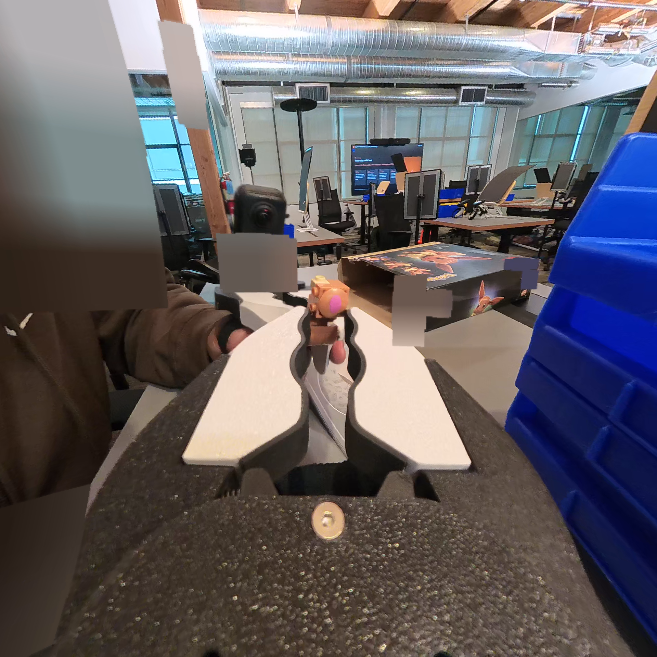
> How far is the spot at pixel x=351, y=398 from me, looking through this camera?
79 millimetres
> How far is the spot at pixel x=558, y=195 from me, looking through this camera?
3715 millimetres
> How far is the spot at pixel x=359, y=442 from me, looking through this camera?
71 millimetres
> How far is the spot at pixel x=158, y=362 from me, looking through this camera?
324 millimetres
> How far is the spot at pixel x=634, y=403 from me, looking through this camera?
124 millimetres
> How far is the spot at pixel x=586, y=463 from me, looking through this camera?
160 millimetres
